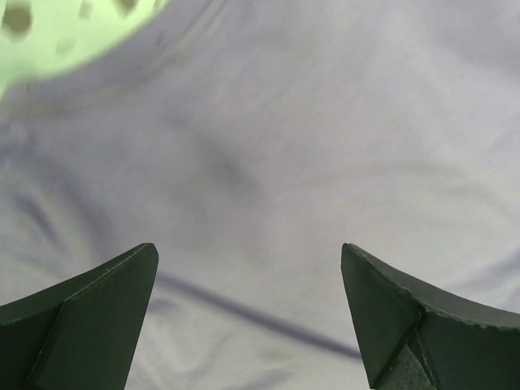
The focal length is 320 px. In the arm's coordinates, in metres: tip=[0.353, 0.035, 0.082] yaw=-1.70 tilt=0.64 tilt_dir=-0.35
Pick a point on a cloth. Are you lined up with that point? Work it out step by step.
Cloth: pixel (271, 134)
Where the gripper would land if lowered vertically: (233, 207)
Gap right in the image ≈ 0.027 m
Gap up in the image ≈ 0.051 m
Image right, in the arm's axes = (cos(yaw), sin(yaw)) = (cos(-1.70), sin(-1.70)) = (-0.129, -0.992)
Image up, in the arm's axes = (-sin(yaw), cos(yaw)) = (0.992, -0.129)
Move = gap right × image right + gap up × image up = 0.027 × (-0.129, -0.992) + 0.051 × (0.992, -0.129) = (0.047, -0.033) m
New position = tip + move = (0.353, 0.035) + (0.047, -0.033) = (0.400, 0.002) m
Length of the move = √(0.047² + (-0.033)²) = 0.057 m
Lined up (within 0.02 m)? 0.057 ≥ 0.02, so no
